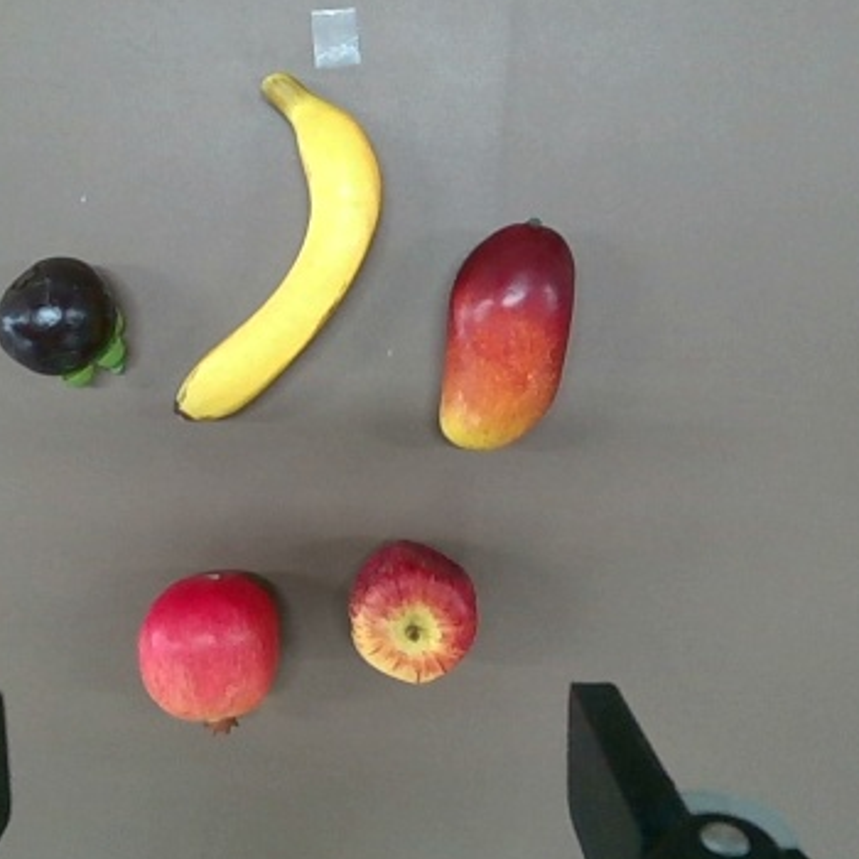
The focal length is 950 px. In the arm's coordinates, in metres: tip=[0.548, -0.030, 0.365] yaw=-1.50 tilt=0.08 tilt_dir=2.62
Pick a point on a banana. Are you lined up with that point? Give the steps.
Banana: at (261, 349)
Going straight down, the gripper lands at: (365, 357)
Offset right in the image ≈ -0.053 m
Offset up in the image ≈ 0.011 m
Image right, in the arm's axes = (cos(yaw), sin(yaw)) = (cos(-1.50), sin(-1.50)) = (0.071, -0.997)
Image up, in the arm's axes = (-sin(yaw), cos(yaw)) = (0.997, 0.071)
Move = offset right × image right + offset up × image up = -0.053 × (0.071, -0.997) + 0.011 × (0.997, 0.071) = (0.007, 0.054) m
Target = tip + move = (0.548, -0.030) + (0.007, 0.054) = (0.555, 0.024) m
Distance to move = √(0.007² + 0.054²) = 0.054 m
Lined up (within 0.02 m)? 0.054 ≥ 0.02, so no
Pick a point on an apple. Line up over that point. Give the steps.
Apple: at (413, 597)
Going straight down, the gripper lands at: (365, 357)
Offset right in the image ≈ 0.024 m
Offset up in the image ≈ -0.115 m
Image right, in the arm's axes = (cos(yaw), sin(yaw)) = (cos(-1.50), sin(-1.50)) = (0.071, -0.997)
Image up, in the arm's axes = (-sin(yaw), cos(yaw)) = (0.997, 0.071)
Move = offset right × image right + offset up × image up = 0.024 × (0.071, -0.997) + (-0.115) × (0.997, 0.071) = (-0.113, -0.032) m
Target = tip + move = (0.548, -0.030) + (-0.113, -0.032) = (0.435, -0.062) m
Distance to move = √((-0.113)² + (-0.032)²) = 0.117 m
Lined up already (within 0.02 m)? 0.117 ≥ 0.02, so no
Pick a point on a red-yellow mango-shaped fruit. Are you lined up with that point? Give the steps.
Red-yellow mango-shaped fruit: at (511, 295)
Going straight down, the gripper lands at: (365, 357)
Offset right in the image ≈ 0.074 m
Offset up in the image ≈ 0.039 m
Image right, in the arm's axes = (cos(yaw), sin(yaw)) = (cos(-1.50), sin(-1.50)) = (0.071, -0.997)
Image up, in the arm's axes = (-sin(yaw), cos(yaw)) = (0.997, 0.071)
Move = offset right × image right + offset up × image up = 0.074 × (0.071, -0.997) + 0.039 × (0.997, 0.071) = (0.044, -0.071) m
Target = tip + move = (0.548, -0.030) + (0.044, -0.071) = (0.592, -0.101) m
Distance to move = √(0.044² + (-0.071)²) = 0.084 m
Lined up (within 0.02 m)? 0.084 ≥ 0.02, so no
